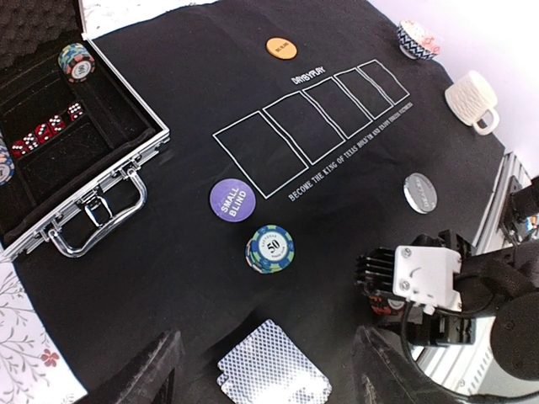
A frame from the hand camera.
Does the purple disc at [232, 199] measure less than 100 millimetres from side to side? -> yes
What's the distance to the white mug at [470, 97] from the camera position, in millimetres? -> about 465 millimetres
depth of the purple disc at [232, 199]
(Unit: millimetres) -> about 291 millimetres
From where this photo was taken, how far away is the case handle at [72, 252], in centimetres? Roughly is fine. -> about 22 centimetres
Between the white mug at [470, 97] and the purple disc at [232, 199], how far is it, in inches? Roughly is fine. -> about 21 inches
